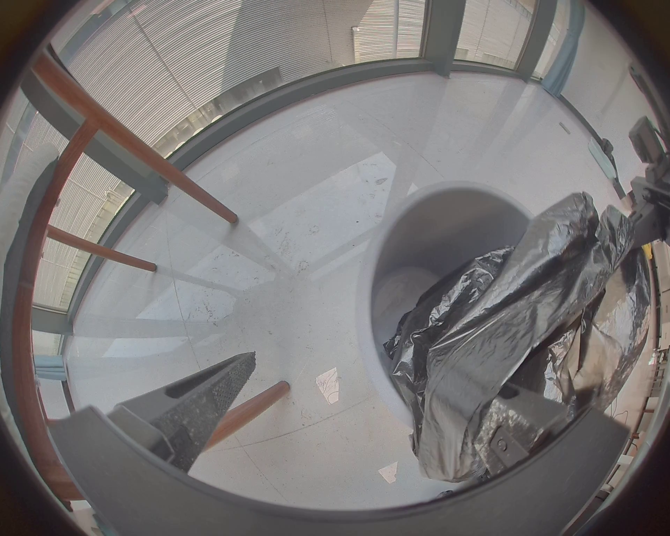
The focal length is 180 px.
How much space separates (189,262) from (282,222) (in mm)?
307

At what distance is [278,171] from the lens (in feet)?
1.64

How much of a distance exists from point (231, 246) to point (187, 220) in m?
0.24

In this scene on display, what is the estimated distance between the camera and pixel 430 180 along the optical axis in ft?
1.45

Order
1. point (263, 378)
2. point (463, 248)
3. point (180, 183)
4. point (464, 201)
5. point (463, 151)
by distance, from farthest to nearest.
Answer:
point (463, 151) > point (263, 378) > point (180, 183) > point (463, 248) > point (464, 201)

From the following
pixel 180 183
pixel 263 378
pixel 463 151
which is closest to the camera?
pixel 180 183

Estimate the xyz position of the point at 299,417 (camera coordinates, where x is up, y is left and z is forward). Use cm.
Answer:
(-31.2, 7.2, 31.1)

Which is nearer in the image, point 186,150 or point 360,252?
point 360,252

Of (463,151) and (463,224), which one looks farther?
(463,151)

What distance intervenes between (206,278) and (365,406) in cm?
48.9

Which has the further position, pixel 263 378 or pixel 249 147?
pixel 249 147

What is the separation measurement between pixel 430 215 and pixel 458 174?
1.471 ft

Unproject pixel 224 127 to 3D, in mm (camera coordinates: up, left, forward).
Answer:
(546, 425, 522)

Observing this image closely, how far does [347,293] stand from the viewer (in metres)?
0.38

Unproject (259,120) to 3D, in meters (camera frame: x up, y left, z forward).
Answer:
(0.611, 0.308, 0.586)

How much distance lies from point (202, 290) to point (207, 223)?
209mm

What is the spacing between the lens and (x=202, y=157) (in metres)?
0.56

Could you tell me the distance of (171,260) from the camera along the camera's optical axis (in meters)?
0.46

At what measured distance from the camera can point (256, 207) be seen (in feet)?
1.54

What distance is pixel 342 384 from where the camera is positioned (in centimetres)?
32.6

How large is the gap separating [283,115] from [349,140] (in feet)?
1.09

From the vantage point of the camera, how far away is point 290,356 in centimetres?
35.0

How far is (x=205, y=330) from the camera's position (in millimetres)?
383
